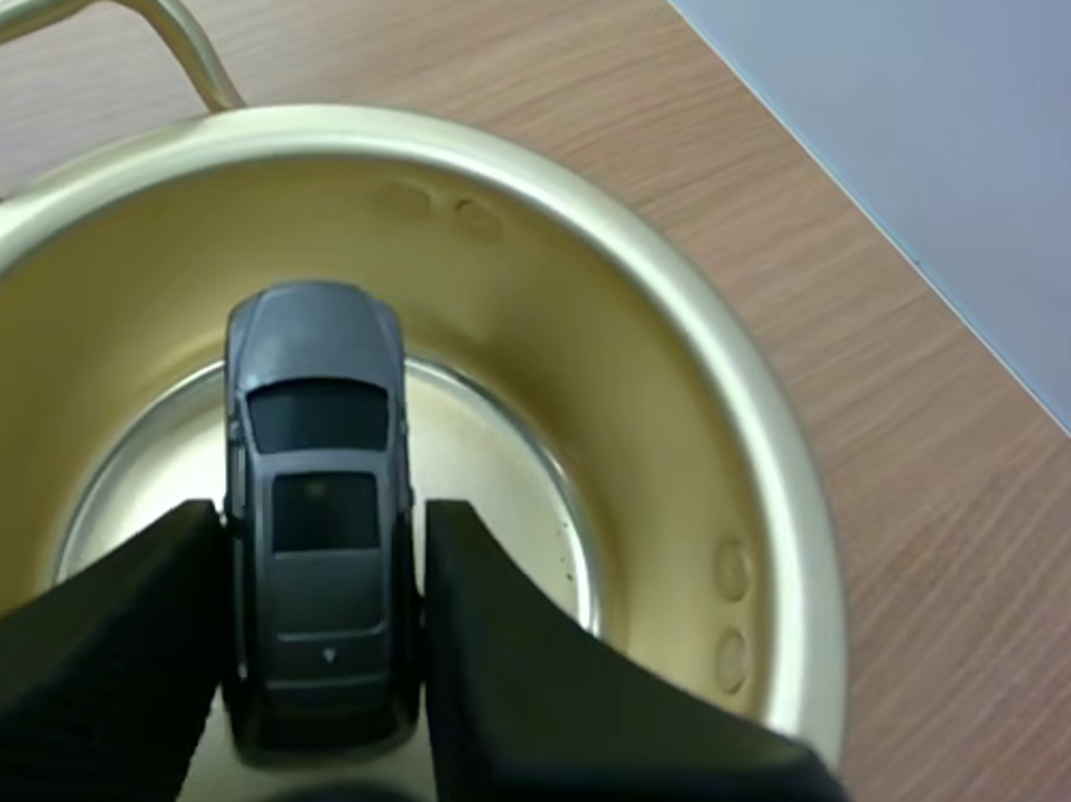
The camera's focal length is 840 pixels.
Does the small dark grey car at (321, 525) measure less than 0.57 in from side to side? Nope
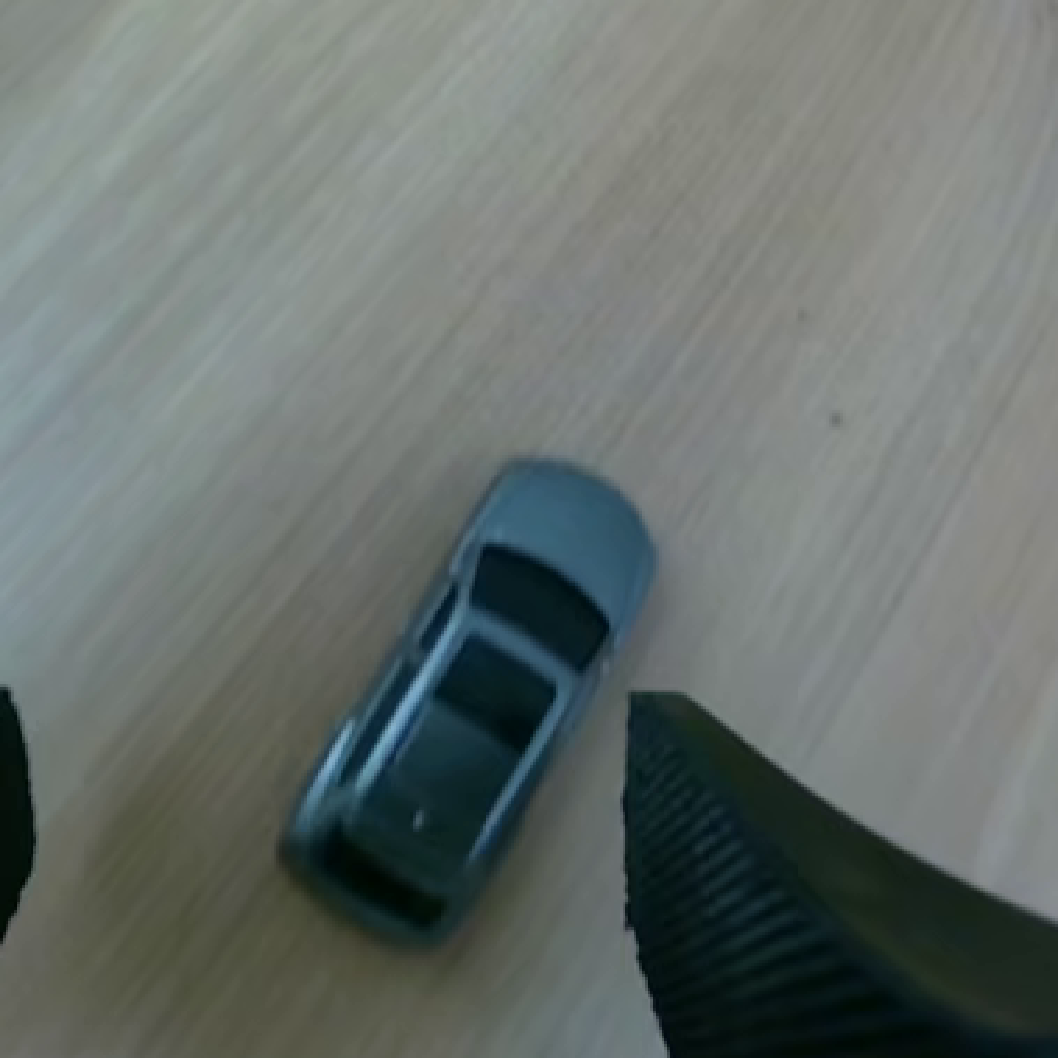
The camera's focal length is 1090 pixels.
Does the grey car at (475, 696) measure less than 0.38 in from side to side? Nope
